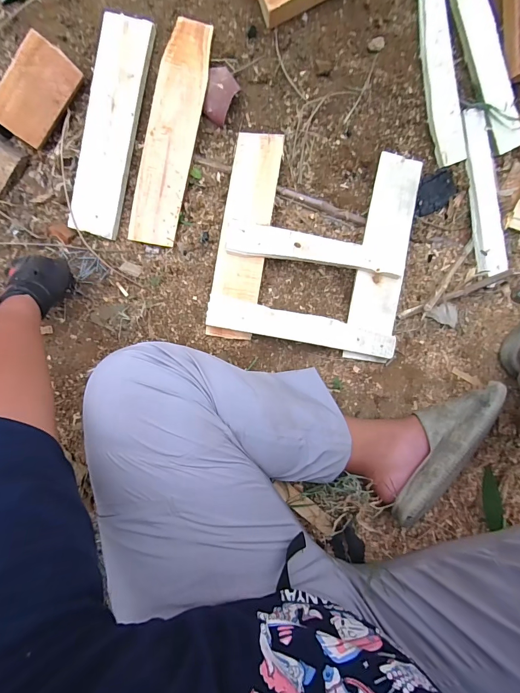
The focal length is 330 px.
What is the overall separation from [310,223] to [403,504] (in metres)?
0.526

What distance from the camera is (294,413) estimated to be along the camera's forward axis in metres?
0.482

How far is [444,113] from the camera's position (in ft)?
2.070

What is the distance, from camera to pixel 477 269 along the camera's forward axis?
0.666m

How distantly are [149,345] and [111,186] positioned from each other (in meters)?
0.376

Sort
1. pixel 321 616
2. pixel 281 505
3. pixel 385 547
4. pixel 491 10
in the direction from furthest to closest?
pixel 491 10 > pixel 385 547 > pixel 281 505 > pixel 321 616

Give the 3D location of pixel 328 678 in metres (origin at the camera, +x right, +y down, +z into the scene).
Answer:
(0.050, 0.241, 0.239)

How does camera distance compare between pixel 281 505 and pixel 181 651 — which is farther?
pixel 281 505

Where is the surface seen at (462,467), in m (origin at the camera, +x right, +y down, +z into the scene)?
(0.365, 0.218, 0.592)

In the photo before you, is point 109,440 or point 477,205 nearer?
point 109,440

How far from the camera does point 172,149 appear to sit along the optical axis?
2.028 feet

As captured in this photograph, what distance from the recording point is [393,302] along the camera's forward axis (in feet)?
2.057

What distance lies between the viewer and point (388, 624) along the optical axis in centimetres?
36.8

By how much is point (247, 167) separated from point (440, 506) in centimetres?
71.7

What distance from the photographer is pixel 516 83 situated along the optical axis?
630mm

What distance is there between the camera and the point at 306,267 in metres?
0.672

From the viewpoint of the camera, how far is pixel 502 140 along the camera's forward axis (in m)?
0.644

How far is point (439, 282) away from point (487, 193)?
20.4cm

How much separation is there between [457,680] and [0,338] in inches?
23.41

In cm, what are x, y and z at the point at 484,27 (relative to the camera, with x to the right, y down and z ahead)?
(41.1, -58.4, 60.2)

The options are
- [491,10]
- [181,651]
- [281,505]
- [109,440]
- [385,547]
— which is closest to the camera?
[181,651]

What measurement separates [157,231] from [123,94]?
0.256m

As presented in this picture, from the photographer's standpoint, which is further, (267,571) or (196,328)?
(196,328)
